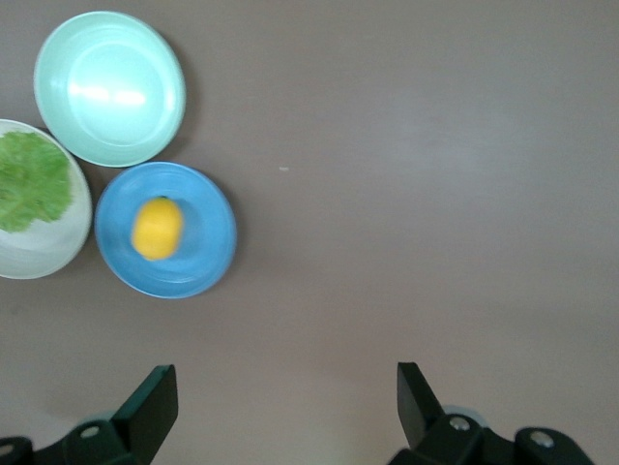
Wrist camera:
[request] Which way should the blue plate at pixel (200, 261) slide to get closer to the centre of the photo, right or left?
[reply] Right
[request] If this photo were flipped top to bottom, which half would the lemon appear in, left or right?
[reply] Left
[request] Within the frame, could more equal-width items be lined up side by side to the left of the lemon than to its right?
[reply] No
